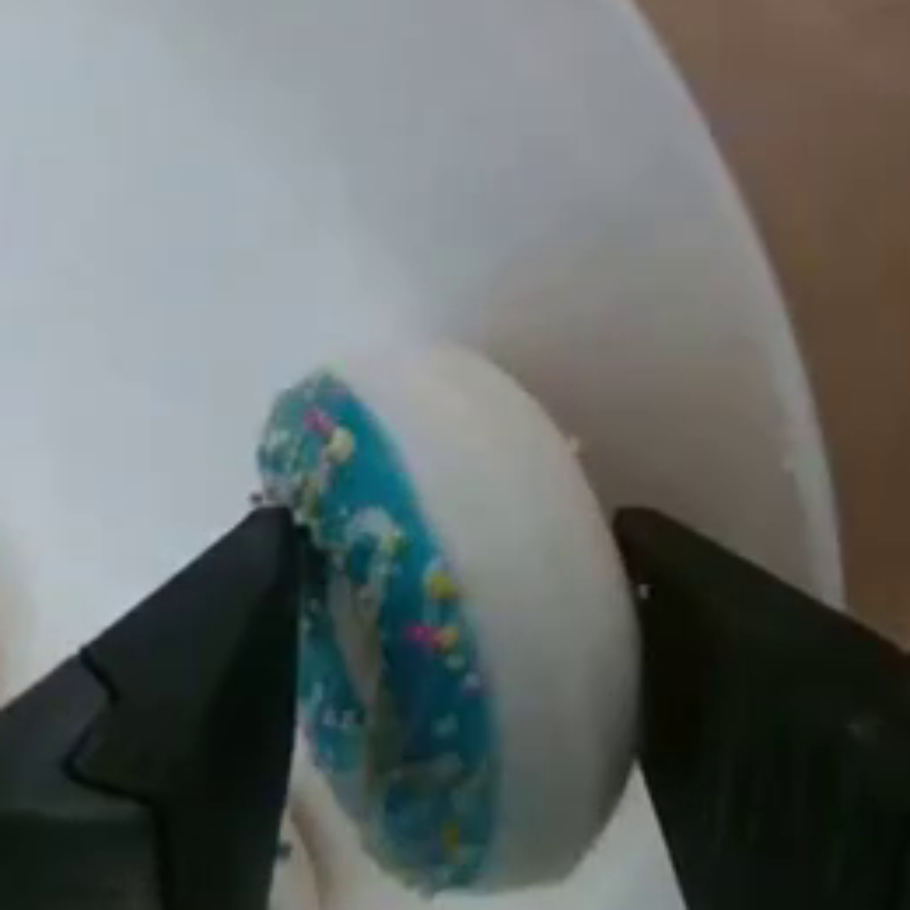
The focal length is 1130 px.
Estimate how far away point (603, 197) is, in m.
0.104
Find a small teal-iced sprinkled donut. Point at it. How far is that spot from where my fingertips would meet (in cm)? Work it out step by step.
Where the fingertips would meet: at (481, 559), depth ~ 10.9 cm
Small teal-iced sprinkled donut: at (470, 635), depth ~ 8.5 cm
Ahead = object depth - fingertip depth = 8.5 - 10.9 = -2.4 cm
Right of the fingertips ~ -0.3 cm
Down from the fingertips ~ 0.2 cm
Straight-line distance = sqrt(ahead**2 + right**2 + down**2) = sqrt((-2.4)**2 + (-0.3)**2 + 0.2**2) = 2.4 cm
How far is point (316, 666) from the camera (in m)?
0.100
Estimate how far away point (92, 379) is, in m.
0.136
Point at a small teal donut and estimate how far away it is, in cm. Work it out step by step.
Pixel: (393, 705)
Edges: (315, 374), (438, 892)
Size in pixels = sqrt((438 - 315)**2 + (892 - 374)**2) = 532 px
Physical size ~ 4.4 cm
Distance = focal length * physical size / size in pixels = 1130 * 4.4 / 532 = 9.3 cm
